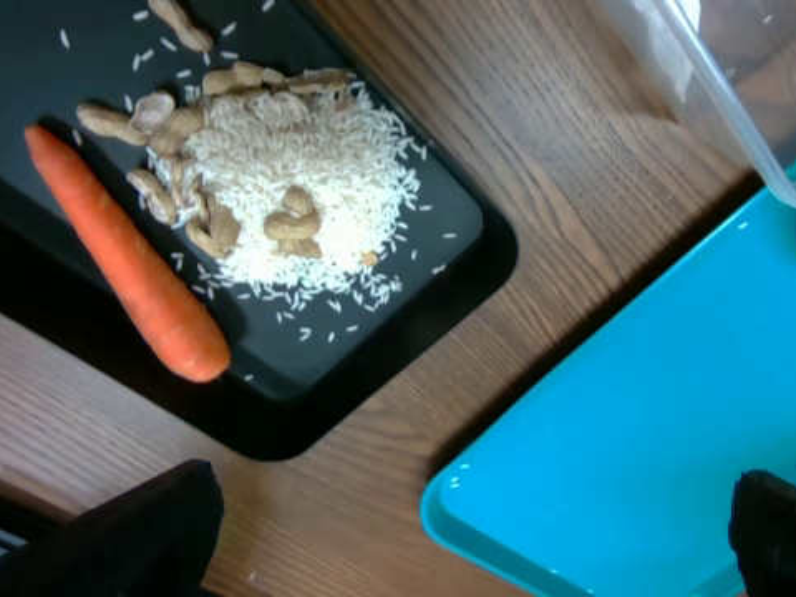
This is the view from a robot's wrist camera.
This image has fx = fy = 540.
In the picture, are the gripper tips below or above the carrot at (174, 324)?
below

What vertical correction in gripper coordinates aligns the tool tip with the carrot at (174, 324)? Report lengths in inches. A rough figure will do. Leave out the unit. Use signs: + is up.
-2

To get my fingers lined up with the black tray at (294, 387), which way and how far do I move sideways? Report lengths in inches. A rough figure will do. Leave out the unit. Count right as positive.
-4

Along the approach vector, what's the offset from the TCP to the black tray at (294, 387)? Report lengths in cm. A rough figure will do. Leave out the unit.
19

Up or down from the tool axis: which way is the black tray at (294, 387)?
down

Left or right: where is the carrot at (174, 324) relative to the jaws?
left

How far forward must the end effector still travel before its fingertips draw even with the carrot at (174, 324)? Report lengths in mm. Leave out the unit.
155

